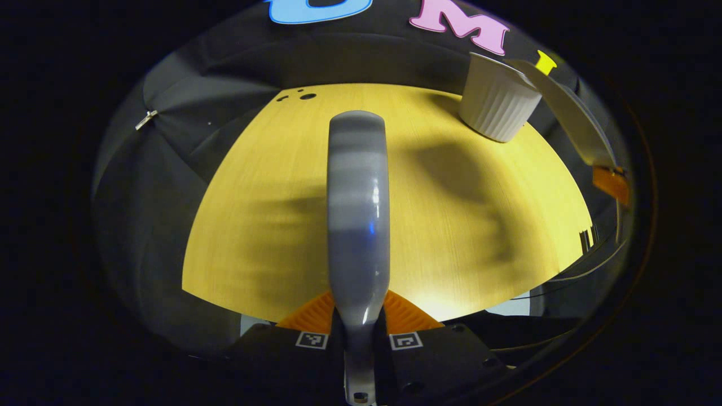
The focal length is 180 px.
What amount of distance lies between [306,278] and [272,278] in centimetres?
4.0

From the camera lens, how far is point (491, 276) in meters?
0.164

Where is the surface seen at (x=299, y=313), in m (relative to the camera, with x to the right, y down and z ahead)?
(-0.035, 0.071, 0.083)

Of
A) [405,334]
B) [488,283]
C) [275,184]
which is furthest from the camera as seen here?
[275,184]

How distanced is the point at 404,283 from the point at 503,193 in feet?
0.752

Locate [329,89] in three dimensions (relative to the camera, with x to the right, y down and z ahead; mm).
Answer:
(-82, -353, 385)

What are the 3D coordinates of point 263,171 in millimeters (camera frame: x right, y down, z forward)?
(-145, -59, 240)

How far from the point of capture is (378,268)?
0.290 feet

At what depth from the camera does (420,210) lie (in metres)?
0.211

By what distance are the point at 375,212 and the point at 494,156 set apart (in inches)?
13.10

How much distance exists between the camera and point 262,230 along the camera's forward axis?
0.194 meters

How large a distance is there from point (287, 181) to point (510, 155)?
0.439m

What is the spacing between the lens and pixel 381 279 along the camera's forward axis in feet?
0.290

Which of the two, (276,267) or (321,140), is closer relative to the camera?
(276,267)

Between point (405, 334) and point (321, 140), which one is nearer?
point (405, 334)

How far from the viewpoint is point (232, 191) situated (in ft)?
0.733

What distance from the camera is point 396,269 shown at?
0.176 m

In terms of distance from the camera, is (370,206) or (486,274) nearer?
(370,206)

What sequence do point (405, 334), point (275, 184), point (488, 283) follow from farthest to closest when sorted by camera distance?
point (275, 184)
point (488, 283)
point (405, 334)

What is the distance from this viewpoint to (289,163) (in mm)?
246

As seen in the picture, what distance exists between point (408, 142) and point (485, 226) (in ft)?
0.615

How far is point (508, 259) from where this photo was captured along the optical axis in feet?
0.567

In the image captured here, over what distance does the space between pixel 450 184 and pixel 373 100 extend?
288 mm
